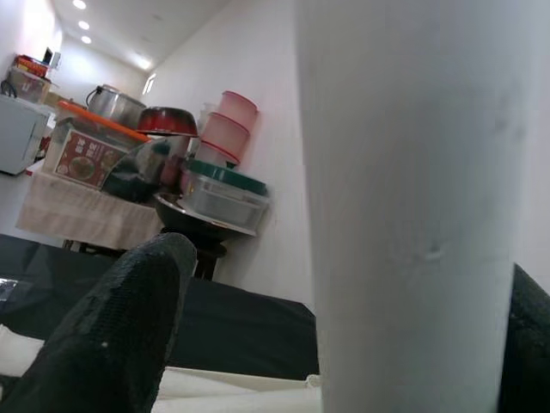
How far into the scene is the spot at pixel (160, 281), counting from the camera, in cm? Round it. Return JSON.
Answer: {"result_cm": 8}
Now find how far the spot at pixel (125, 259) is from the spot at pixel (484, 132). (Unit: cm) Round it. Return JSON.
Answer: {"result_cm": 8}
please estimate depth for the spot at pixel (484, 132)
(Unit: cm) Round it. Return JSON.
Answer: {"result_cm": 5}
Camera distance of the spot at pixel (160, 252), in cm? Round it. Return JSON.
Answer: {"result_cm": 8}
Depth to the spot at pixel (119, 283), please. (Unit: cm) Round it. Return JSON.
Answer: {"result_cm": 7}
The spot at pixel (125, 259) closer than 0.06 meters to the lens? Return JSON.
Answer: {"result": false}
